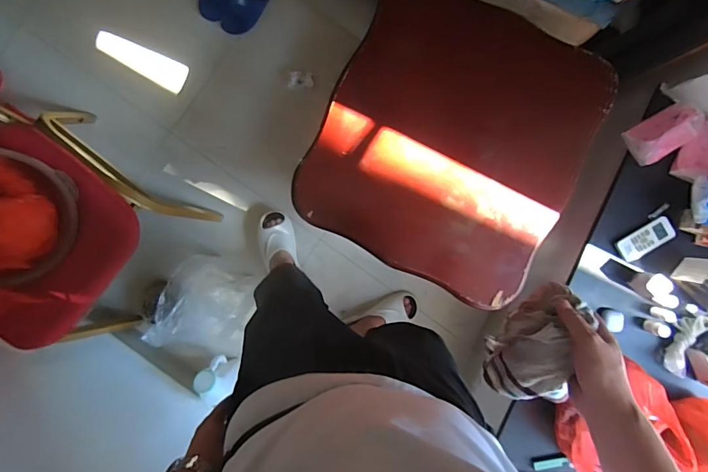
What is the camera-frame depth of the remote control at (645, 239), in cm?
99.7
